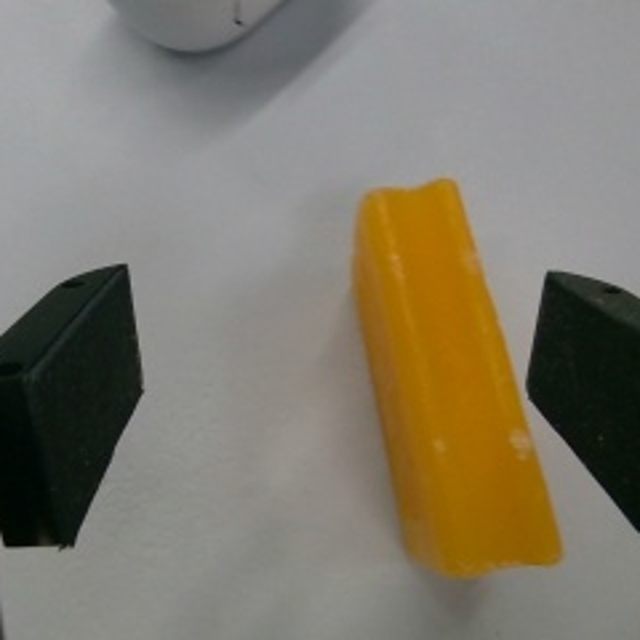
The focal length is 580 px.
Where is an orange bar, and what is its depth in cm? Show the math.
Location: (473, 500)
Endpoints: (394, 191), (489, 569)
Apparent size = sqrt((489 - 394)^2 + (569 - 191)^2) = 390 px
Real size: about 10.3 cm
Depth = focal length * real size / apparent size = 580 * 10.3 / 390 = 15.3 cm
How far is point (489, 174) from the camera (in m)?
0.25
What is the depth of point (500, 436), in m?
0.15
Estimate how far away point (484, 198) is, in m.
0.24
